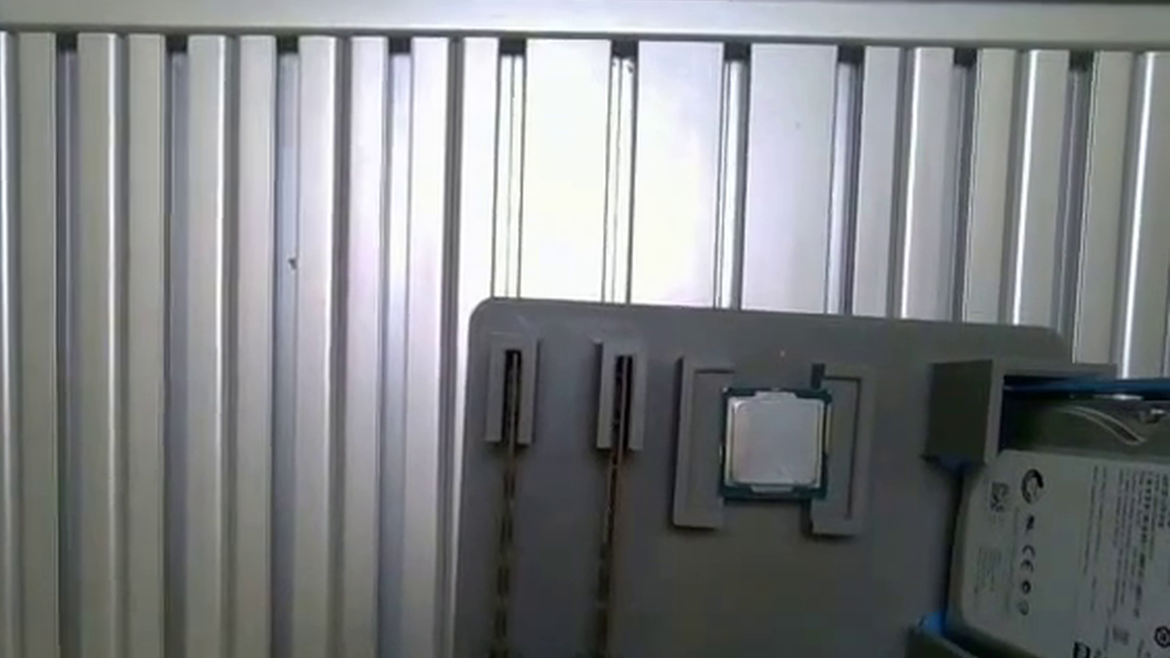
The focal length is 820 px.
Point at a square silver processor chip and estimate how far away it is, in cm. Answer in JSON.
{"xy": [776, 434], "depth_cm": 27.2}
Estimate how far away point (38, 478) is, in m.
0.299
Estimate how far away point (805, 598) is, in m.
0.287
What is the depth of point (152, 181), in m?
0.291
